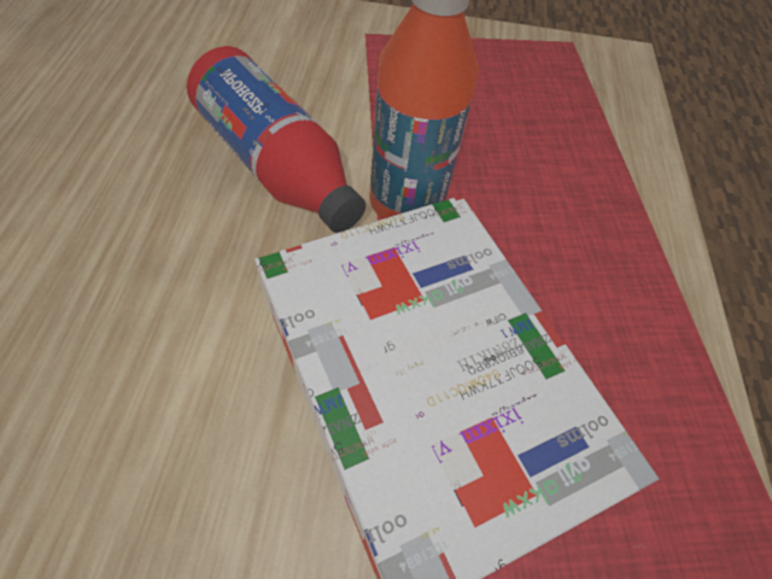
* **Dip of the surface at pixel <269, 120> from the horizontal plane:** 16 degrees
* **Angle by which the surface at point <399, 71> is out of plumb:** 26 degrees
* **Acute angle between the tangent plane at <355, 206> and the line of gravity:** 0 degrees
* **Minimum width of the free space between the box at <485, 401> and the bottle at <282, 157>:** 1 centimetre
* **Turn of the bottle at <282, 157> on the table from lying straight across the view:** 51 degrees
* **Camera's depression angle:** 57 degrees
